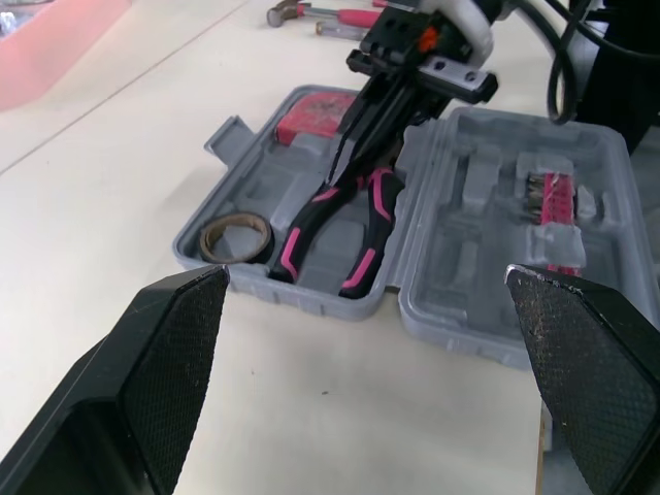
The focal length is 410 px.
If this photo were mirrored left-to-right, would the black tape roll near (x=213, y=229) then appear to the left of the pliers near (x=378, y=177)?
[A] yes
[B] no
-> [B] no
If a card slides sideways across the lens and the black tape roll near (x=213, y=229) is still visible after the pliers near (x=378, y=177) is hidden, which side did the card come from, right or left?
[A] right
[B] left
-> [A] right
